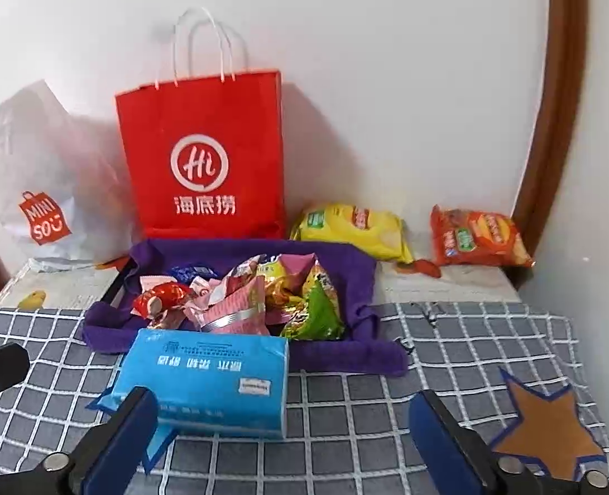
<question>Give me the range from the camera to the point at 191,59.
A. 737 millimeters
B. 459 millimeters</question>
<answer>B. 459 millimeters</answer>
<question>whats closer to the camera the point at 27,338 or the point at 53,70
A. the point at 53,70
B. the point at 27,338</question>
<answer>B. the point at 27,338</answer>
<question>Is the point at 395,293 less than 200 millimeters away from where the picture was taken?
A. No
B. Yes</question>
<answer>A. No</answer>
<question>When you look at this picture and think about how far things are from the camera, which would you say is nearer, the point at 495,43 or the point at 298,356?
A. the point at 495,43
B. the point at 298,356</question>
<answer>B. the point at 298,356</answer>
<question>I want to know how far the point at 518,357 is from the camera.
A. 201 millimeters
B. 360 millimeters</question>
<answer>B. 360 millimeters</answer>
<question>Please give distance of the point at 298,356 from the point at 27,338.
A. 194 millimeters
B. 377 millimeters</question>
<answer>B. 377 millimeters</answer>
<question>Distance from the point at 53,70 to the point at 191,59?
A. 407 millimeters
B. 265 millimeters
C. 173 millimeters
D. 113 millimeters</question>
<answer>B. 265 millimeters</answer>
